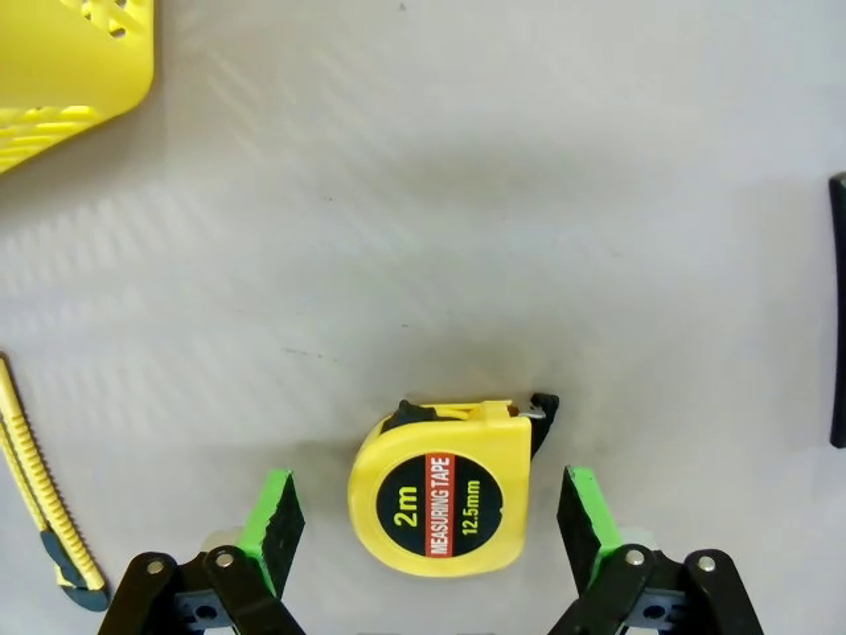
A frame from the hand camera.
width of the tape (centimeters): 6
